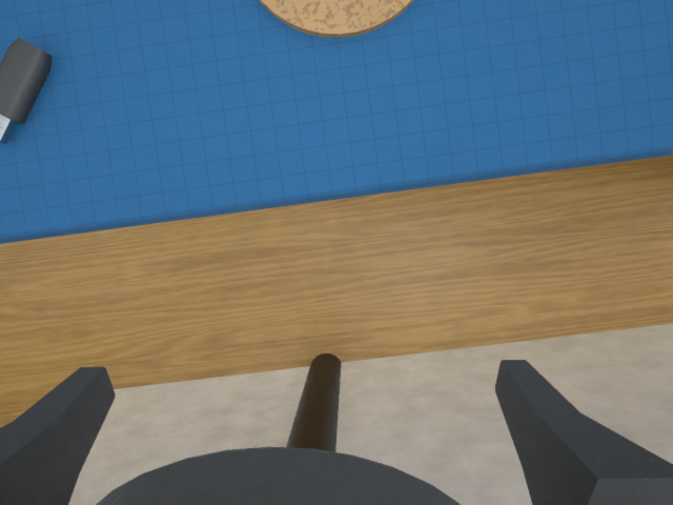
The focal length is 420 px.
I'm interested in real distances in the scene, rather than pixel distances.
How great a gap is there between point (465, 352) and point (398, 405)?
34.3cm

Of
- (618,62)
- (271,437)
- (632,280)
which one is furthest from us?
(632,280)

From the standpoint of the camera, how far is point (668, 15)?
18.8cm

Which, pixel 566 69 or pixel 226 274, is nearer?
pixel 566 69

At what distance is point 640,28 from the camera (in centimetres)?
18.8

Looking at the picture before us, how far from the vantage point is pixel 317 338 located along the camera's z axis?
44.72 inches

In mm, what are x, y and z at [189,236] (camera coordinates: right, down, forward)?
(-393, -44, 1134)

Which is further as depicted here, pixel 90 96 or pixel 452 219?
pixel 452 219

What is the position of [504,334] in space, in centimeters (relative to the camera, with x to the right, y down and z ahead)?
(44.4, 21.6, 112.0)

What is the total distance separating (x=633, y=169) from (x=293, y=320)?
3.172ft

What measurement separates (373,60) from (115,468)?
0.79m

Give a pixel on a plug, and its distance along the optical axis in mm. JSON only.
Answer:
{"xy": [20, 83], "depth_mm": 188}

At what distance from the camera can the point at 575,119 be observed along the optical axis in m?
0.19

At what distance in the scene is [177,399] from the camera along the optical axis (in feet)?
3.32

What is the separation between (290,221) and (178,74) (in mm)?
930

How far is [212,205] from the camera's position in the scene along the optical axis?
197mm

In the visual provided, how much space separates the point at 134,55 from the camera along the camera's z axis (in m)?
0.20

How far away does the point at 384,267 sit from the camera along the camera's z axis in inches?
44.17
